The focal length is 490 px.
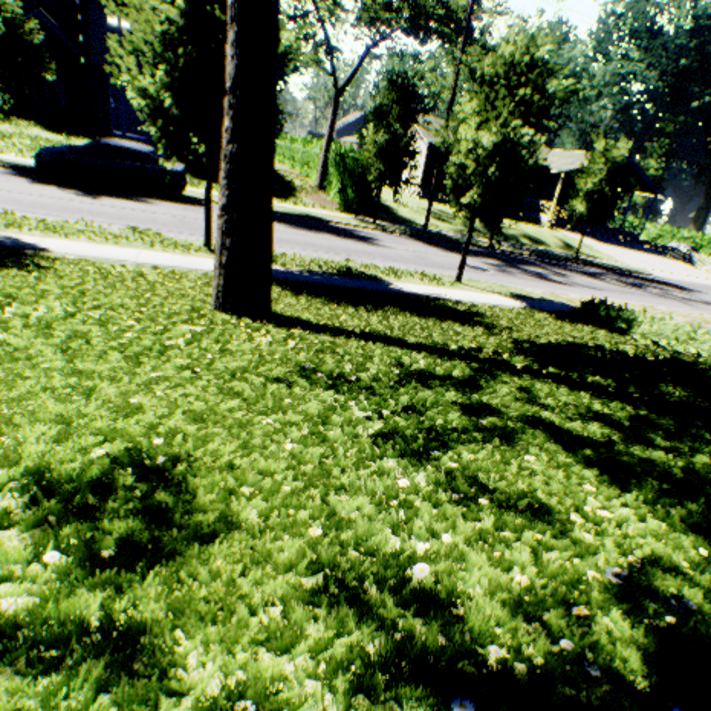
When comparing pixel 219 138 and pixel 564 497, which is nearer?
pixel 564 497

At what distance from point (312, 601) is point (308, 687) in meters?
0.36

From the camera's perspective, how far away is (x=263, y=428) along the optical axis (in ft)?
11.3

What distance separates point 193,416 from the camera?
3447mm

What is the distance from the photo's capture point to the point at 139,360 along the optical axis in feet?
15.5

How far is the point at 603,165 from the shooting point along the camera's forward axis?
25405 millimetres

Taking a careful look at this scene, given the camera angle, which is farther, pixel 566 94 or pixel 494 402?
pixel 566 94

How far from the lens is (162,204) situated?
19151 millimetres

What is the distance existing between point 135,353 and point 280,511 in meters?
3.05

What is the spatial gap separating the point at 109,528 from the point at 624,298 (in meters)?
20.3

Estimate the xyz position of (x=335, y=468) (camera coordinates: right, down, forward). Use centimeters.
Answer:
(-11, 69, 292)

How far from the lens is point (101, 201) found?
17345 mm

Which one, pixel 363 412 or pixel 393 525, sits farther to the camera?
pixel 363 412

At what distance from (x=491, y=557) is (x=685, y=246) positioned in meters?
55.0

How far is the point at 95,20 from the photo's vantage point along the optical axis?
29.1 metres

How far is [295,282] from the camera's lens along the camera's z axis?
1148 centimetres

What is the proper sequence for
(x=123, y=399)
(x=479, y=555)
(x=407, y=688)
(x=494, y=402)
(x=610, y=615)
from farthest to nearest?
(x=494, y=402) > (x=123, y=399) > (x=479, y=555) > (x=610, y=615) > (x=407, y=688)

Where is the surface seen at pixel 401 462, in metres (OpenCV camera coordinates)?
(0.31, 0.72, 3.17)

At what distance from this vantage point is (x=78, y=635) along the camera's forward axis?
170 cm

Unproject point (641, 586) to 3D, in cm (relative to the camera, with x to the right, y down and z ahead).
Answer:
(134, 108, 206)

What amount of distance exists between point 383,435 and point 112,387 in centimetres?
210

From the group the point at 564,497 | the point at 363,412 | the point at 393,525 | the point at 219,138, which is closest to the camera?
the point at 393,525

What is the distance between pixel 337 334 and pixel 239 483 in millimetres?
4403
